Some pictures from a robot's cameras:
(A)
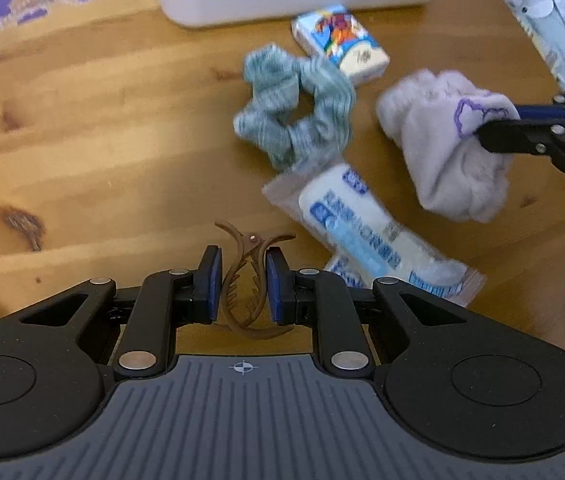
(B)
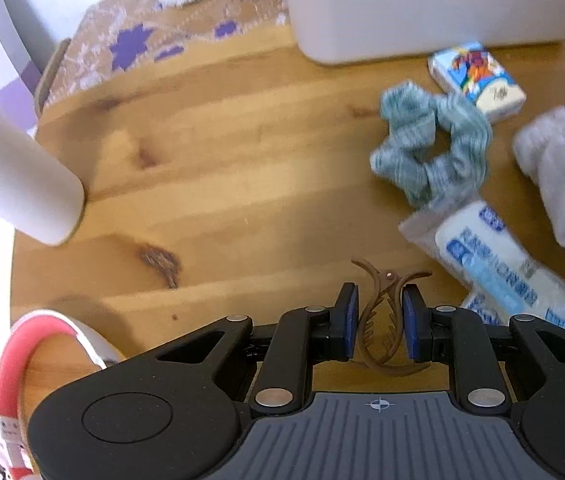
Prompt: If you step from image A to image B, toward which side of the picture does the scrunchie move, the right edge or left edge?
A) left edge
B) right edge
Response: B

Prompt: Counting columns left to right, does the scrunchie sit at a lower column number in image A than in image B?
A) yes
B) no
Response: A

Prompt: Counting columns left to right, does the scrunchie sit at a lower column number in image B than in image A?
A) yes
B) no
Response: B

